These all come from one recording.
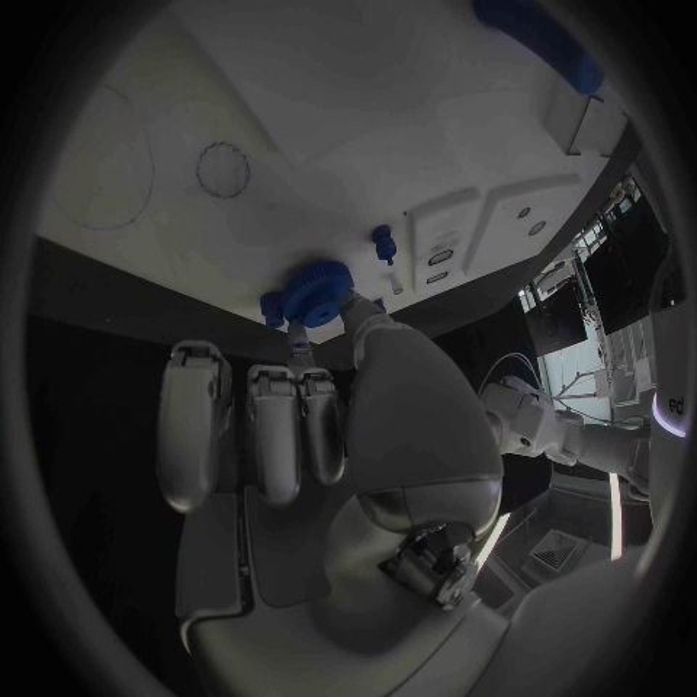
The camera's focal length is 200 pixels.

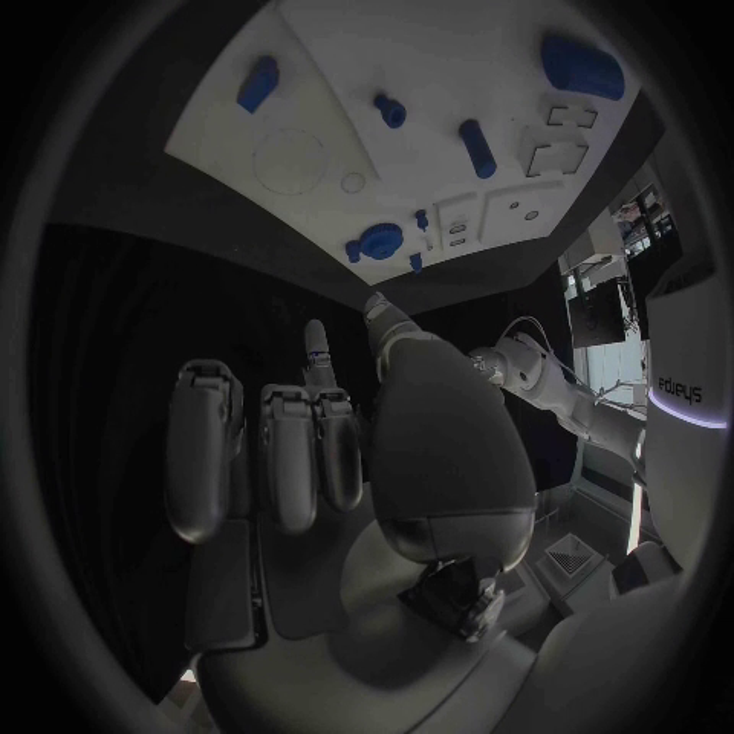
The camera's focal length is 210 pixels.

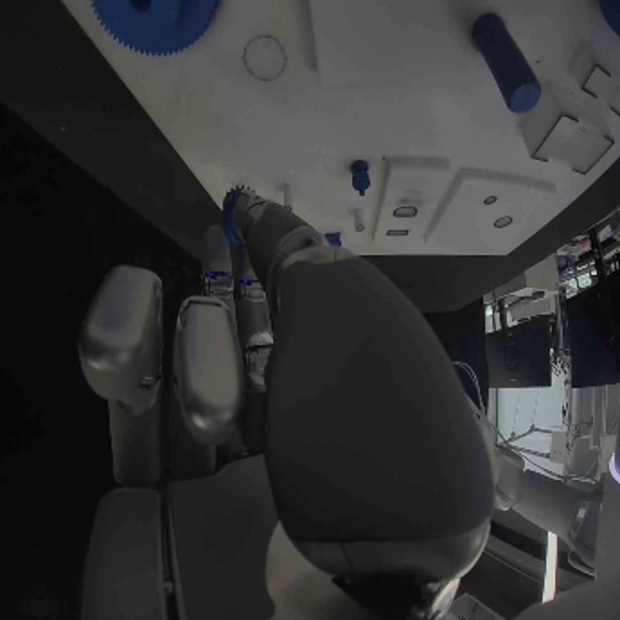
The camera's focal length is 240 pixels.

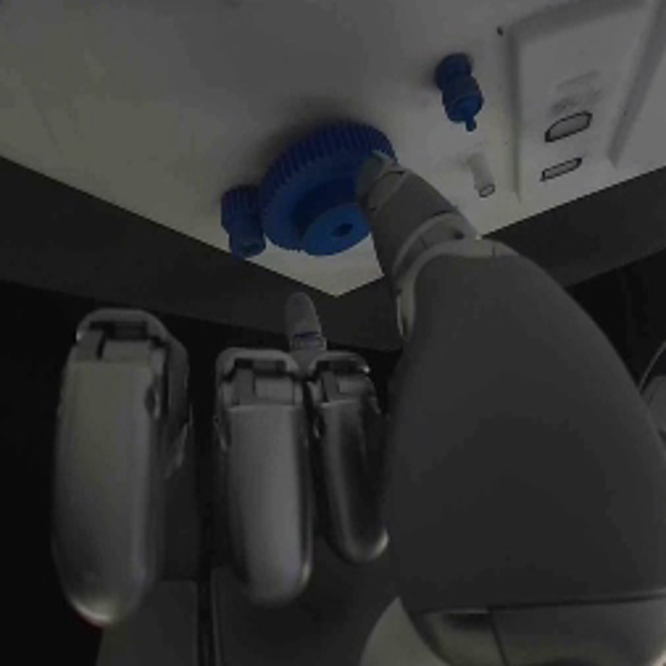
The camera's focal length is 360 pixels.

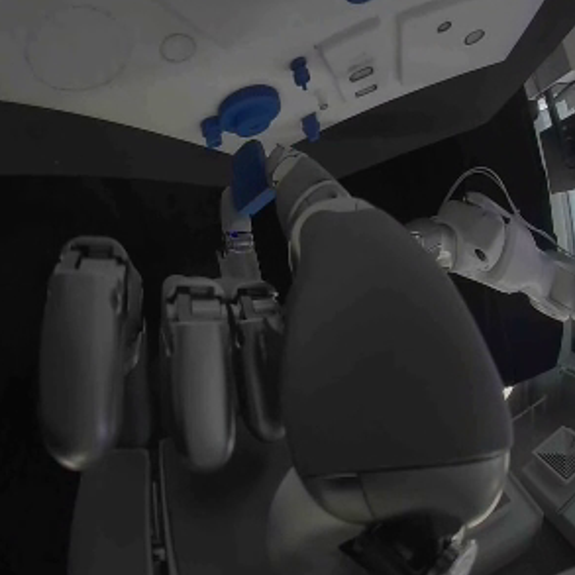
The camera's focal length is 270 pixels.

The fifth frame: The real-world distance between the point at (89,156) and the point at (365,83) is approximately 29.1 cm.
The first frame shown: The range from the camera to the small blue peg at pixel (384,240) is 12.1 cm.
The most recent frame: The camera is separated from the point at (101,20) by 8.8 cm.
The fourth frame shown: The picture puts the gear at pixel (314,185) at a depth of 13.3 cm.
